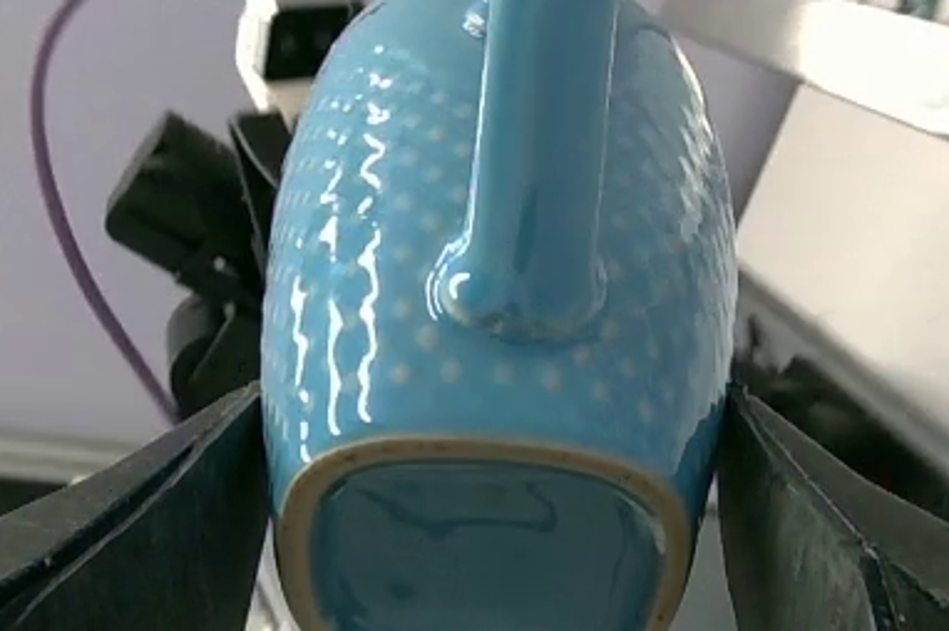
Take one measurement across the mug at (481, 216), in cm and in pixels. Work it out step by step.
True span ≈ 6.4 cm
Edge pixels: (278, 205), (731, 231)
Apparent span = sqrt((731 - 278)^2 + (231 - 205)^2) = 454 px
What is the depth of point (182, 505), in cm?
10.5
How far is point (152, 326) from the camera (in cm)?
81.5
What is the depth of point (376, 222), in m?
0.120
